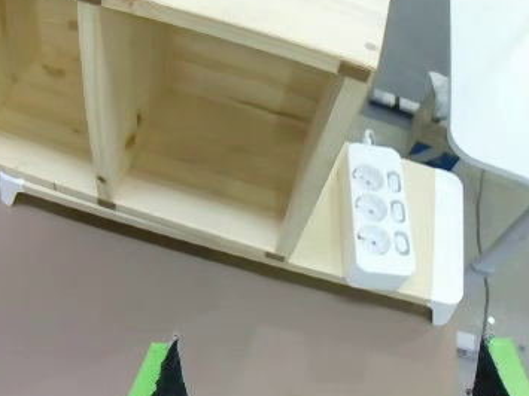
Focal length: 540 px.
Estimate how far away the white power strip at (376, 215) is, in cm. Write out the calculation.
Physical span: about 7.5 cm
Endpoints: (344, 217), (409, 215)
Span in pixels = sqrt((409 - 344)^2 + (217 - 215)^2) = 65 px
Depth = focal length * physical span / span in pixels = 540 * 7.5 / 65 = 62.3 cm
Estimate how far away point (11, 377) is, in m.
0.476
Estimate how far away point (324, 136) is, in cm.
40.8
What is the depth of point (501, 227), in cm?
203.0
